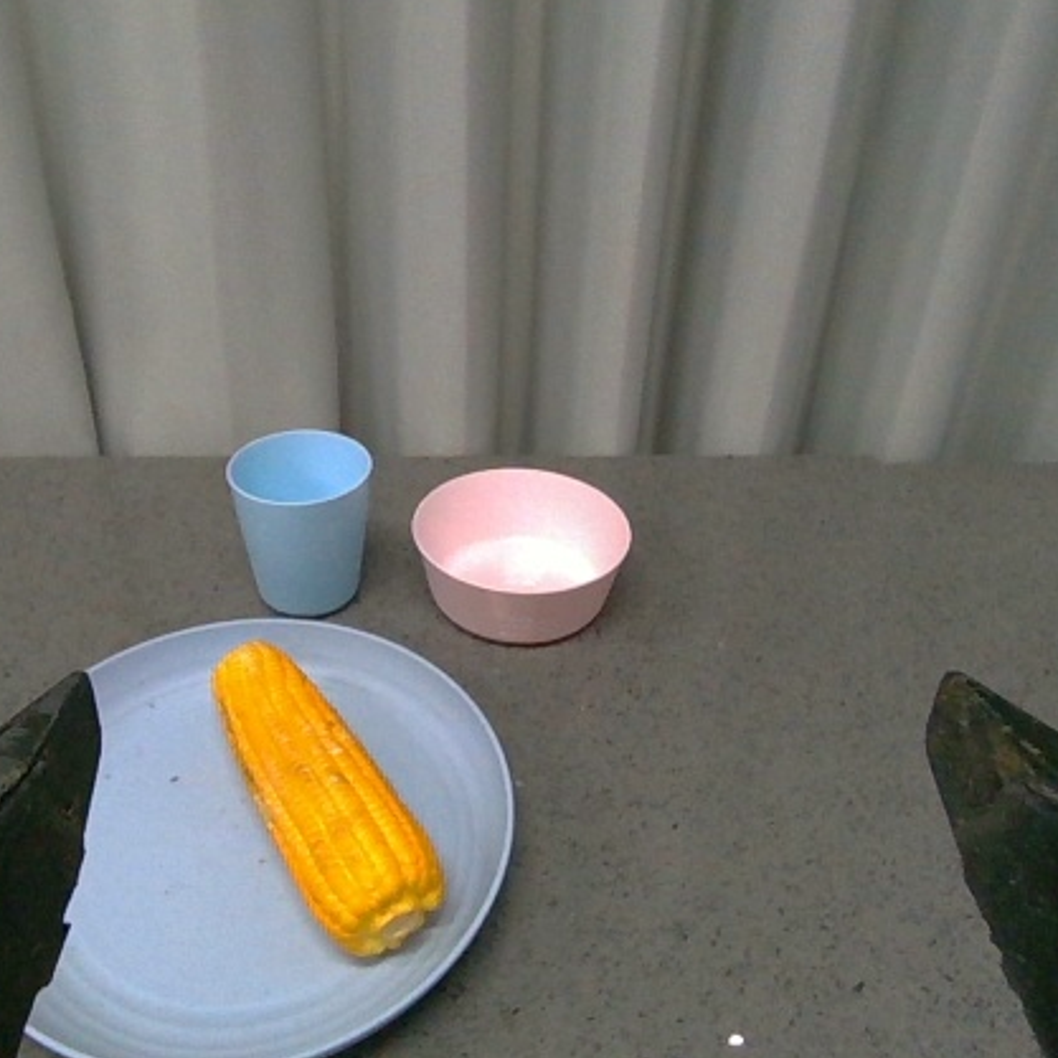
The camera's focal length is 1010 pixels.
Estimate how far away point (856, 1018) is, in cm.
35.9
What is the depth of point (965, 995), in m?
0.366
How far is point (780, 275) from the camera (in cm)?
66.0
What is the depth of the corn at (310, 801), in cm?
38.9
